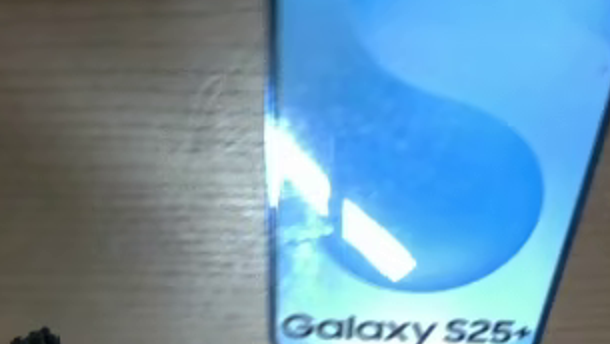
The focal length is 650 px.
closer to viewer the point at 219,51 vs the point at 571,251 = the point at 219,51
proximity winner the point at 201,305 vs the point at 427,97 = the point at 427,97
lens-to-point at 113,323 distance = 18.8 centimeters
